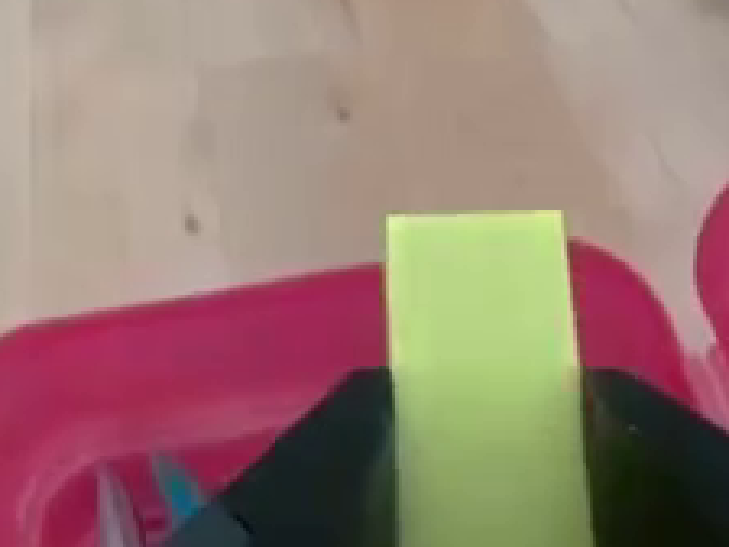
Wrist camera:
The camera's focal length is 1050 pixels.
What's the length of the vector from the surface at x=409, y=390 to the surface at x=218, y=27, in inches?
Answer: That's roughly 8.6 inches.
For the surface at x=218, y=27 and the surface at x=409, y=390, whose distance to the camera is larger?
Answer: The surface at x=218, y=27 is further.
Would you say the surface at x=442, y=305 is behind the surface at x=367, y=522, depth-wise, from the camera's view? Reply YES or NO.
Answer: YES
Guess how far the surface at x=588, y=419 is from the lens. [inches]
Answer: Close to 4.0 inches.
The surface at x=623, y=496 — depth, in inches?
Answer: It's 3.6 inches away.
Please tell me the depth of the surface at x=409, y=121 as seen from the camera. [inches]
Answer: The depth is 10.8 inches.
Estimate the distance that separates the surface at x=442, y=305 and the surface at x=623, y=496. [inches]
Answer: My estimate is 1.1 inches.
